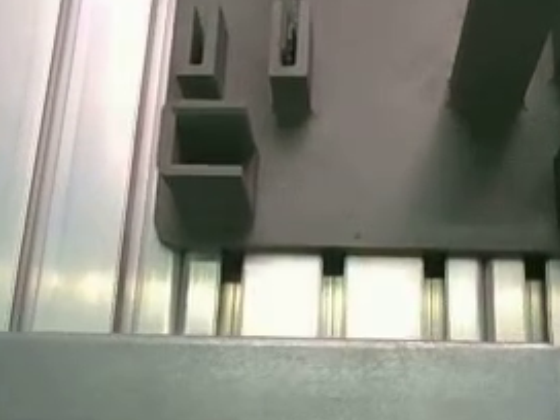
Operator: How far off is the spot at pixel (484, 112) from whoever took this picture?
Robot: Around 33.6 centimetres.
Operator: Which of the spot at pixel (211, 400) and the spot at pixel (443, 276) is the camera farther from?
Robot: The spot at pixel (443, 276), I'd say.
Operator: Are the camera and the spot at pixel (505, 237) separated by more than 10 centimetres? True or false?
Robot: true
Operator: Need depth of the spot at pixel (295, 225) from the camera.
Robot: I'd estimate 32.1 centimetres.
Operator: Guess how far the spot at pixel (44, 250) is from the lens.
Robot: The camera is 33.2 centimetres from the spot at pixel (44, 250).
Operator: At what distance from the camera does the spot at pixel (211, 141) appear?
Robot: The spot at pixel (211, 141) sits about 30.7 centimetres away.
